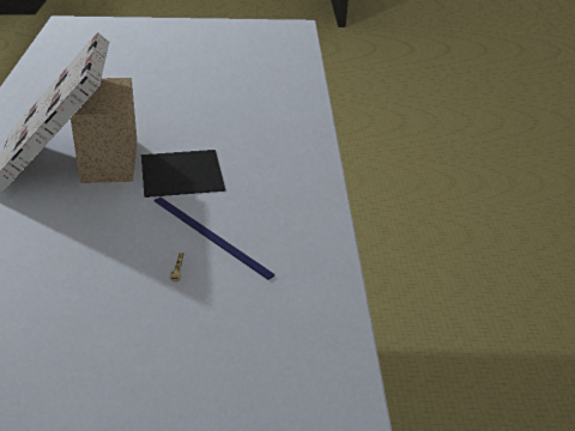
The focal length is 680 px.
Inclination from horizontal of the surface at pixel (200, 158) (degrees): 0
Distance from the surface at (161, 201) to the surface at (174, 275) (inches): 5.8
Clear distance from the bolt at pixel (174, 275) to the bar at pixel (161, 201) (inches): 1.7
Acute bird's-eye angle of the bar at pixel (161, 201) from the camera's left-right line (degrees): 44
